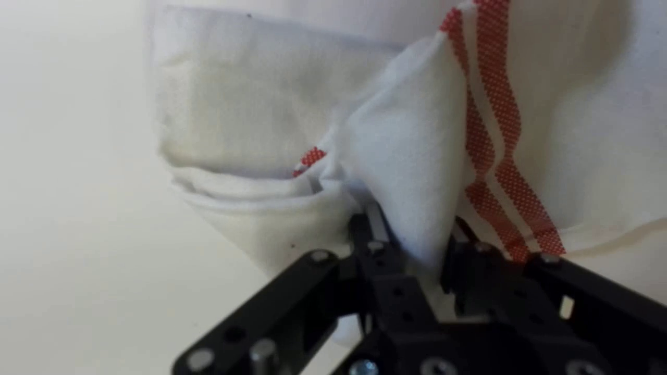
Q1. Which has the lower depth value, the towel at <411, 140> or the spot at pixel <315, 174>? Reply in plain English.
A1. The closer one is the towel at <411, 140>.

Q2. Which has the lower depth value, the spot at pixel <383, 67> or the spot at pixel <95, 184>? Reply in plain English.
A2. The closer one is the spot at pixel <383, 67>.

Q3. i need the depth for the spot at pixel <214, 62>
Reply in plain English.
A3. Estimated at 152 mm.

